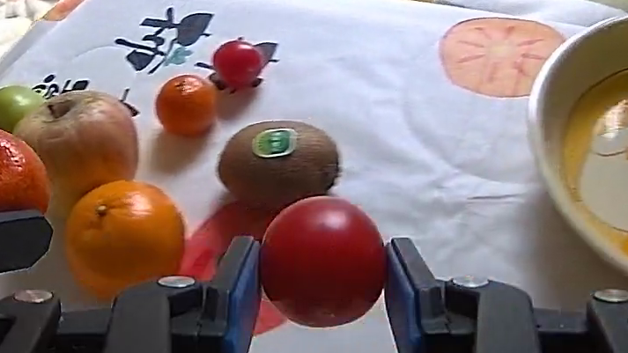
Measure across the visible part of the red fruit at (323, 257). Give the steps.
Physical span ≈ 2.8 cm
Opposite edges: (323, 196), (323, 326)
Apparent span = 326 − 196 = 130 px
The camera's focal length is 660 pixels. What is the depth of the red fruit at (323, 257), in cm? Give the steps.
Depth = focal length × physical span / apparent span = 660 × 2.8 / 130 = 14.2 cm
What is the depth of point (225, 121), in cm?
39.0
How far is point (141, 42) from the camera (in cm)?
46.2
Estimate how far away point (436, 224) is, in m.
0.314
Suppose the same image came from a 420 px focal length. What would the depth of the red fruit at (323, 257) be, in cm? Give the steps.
Depth = focal length × physical span / apparent span = 420 × 2.8 / 130 = 9.0 cm
